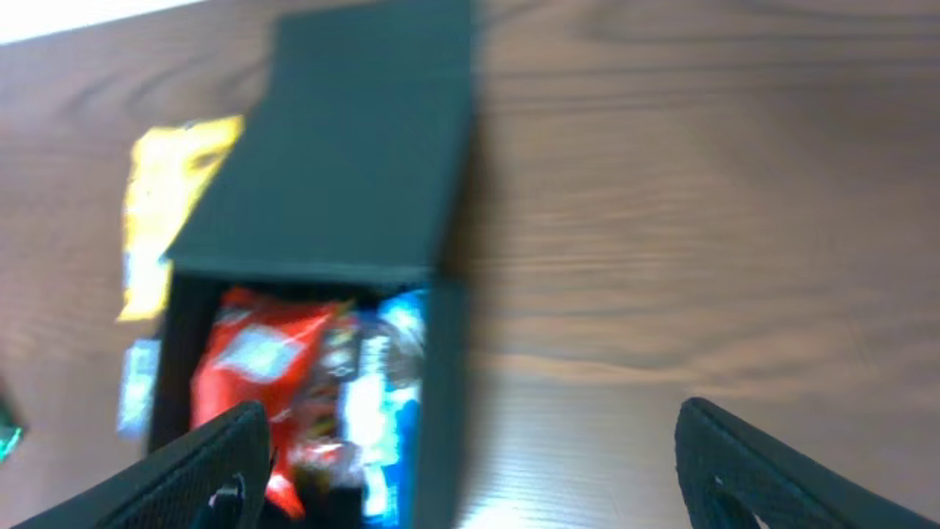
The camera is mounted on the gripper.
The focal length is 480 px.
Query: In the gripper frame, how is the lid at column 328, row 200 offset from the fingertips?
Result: 3.7 inches left, 1.0 inches down and 9.3 inches forward
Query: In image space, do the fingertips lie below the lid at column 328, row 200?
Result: yes
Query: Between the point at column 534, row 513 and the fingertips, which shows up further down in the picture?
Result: the point at column 534, row 513
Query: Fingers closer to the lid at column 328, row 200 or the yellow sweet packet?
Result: lid
